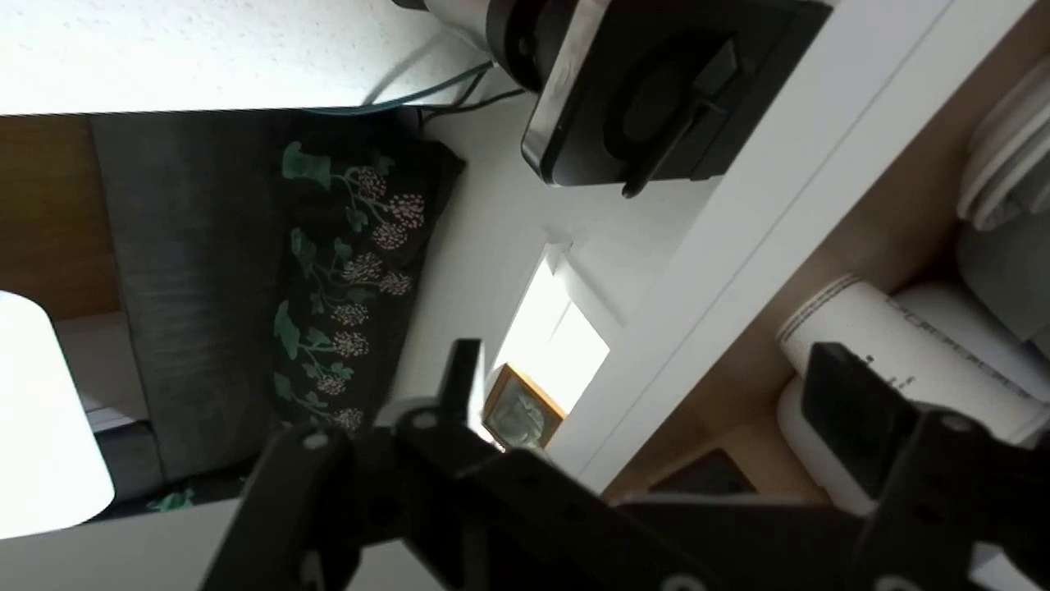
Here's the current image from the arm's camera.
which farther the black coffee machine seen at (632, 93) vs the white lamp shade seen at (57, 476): the white lamp shade
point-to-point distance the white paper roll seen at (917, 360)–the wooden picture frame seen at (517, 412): 88.5 centimeters
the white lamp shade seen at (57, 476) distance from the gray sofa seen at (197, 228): 54.2 centimeters
